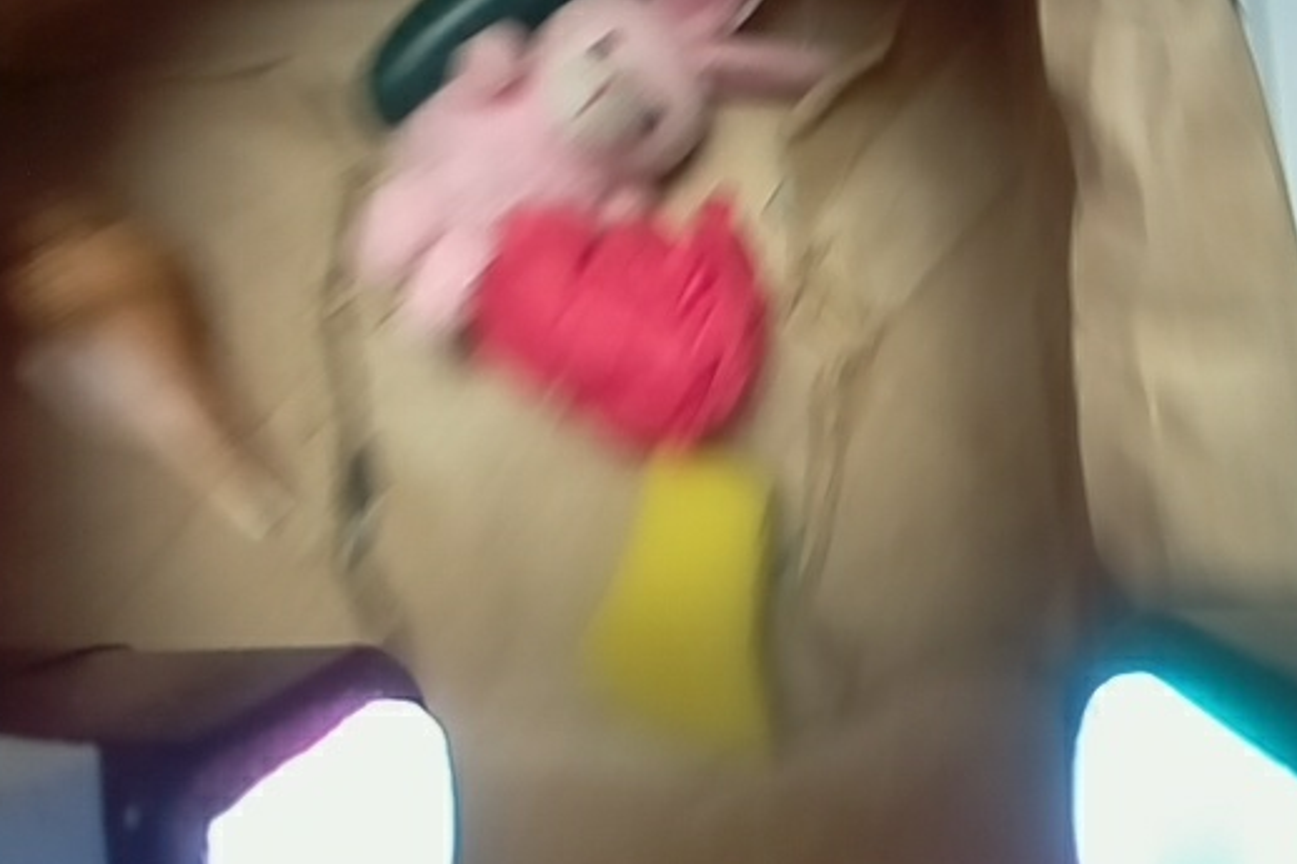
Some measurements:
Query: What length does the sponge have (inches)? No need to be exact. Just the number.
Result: 2
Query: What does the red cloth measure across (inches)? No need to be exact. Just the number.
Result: 2
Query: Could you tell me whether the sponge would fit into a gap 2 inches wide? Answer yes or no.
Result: yes
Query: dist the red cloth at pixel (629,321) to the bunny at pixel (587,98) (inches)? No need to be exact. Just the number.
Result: 2
